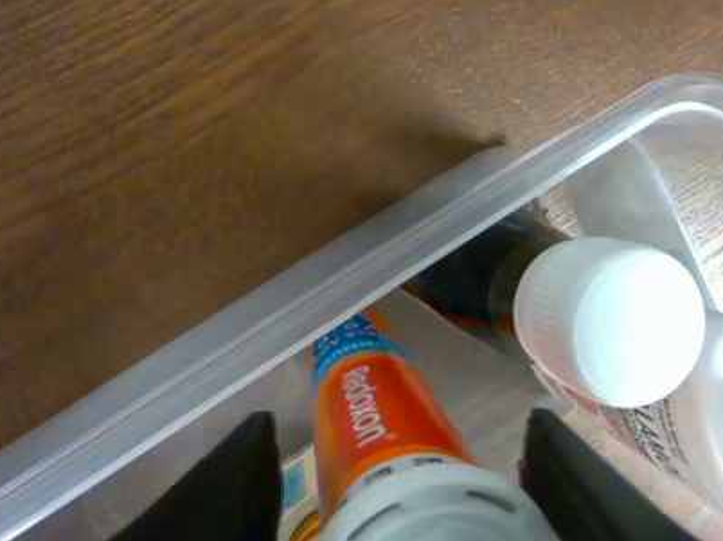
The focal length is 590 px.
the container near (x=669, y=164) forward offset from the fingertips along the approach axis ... 7.4 cm
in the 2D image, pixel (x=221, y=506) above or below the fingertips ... Below
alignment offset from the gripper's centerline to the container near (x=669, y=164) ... Right 6.9 cm, up 2.2 cm
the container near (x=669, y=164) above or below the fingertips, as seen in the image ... Above
